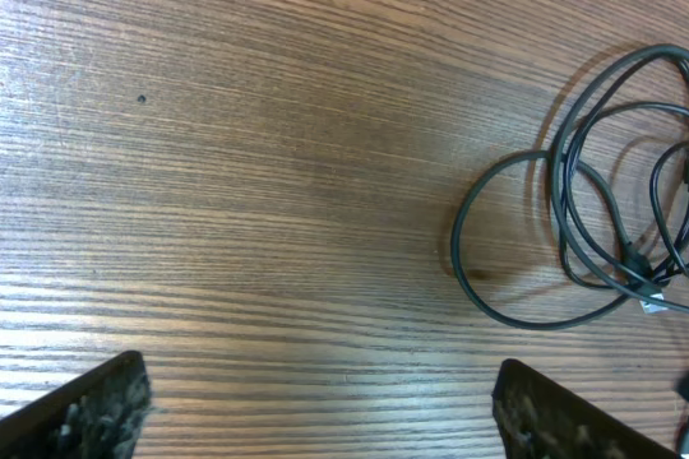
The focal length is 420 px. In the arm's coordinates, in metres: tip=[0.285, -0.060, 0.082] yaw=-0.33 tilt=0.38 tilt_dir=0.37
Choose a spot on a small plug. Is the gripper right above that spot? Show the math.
Small plug: at (688, 435)
Going straight down, the gripper lands at: (262, 259)
Offset right in the picture ≈ 0.333 m
Offset up in the picture ≈ -0.171 m
Picture right, in the arm's axes = (cos(yaw), sin(yaw)) = (cos(-0.33), sin(-0.33)) = (0.946, -0.324)
Picture up, in the arm's axes = (-sin(yaw), cos(yaw)) = (0.324, 0.946)
Move = offset right * picture right + offset up * picture up = 0.333 * (0.946, -0.324) + (-0.171) * (0.324, 0.946) = (0.260, -0.270) m
Goal = tip + move = (0.285, -0.060) + (0.260, -0.270) = (0.545, -0.330) m
Distance to move = sqrt(0.260^2 + (-0.270)^2) = 0.375 m
Lined up (within 0.02 m)? 0.375 >= 0.02, so no
